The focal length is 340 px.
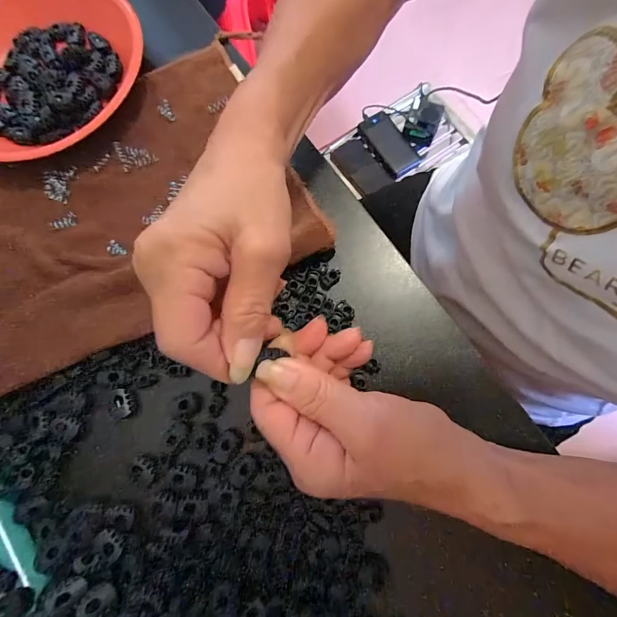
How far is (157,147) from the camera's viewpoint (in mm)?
299

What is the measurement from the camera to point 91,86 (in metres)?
0.311

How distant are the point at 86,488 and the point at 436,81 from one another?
3.226 ft

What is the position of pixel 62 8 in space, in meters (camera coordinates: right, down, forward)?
(-0.234, -0.286, 0.326)

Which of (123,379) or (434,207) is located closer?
(123,379)

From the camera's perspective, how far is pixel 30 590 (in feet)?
0.705

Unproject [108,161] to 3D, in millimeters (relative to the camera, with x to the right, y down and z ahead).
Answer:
(-175, -129, 299)

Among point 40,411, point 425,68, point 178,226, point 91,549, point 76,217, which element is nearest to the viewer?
point 178,226

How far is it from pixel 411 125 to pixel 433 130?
0.049 meters

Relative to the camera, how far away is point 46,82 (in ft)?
0.998

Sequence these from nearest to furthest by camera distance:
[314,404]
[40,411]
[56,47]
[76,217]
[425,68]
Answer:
[314,404] → [40,411] → [76,217] → [56,47] → [425,68]

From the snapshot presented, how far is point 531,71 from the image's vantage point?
0.199 metres

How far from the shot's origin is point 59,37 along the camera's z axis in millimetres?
327

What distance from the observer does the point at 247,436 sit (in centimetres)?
24.7

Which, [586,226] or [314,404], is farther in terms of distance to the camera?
[586,226]

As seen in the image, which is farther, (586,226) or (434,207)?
(434,207)

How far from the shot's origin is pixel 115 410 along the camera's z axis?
0.249 meters

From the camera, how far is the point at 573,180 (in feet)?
0.614

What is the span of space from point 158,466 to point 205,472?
1.32 inches

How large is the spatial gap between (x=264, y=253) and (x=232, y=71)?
0.257 m

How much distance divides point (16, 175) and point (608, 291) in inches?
17.88

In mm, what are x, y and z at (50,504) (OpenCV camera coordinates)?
(-176, 134, 233)

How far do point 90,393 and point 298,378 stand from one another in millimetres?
178
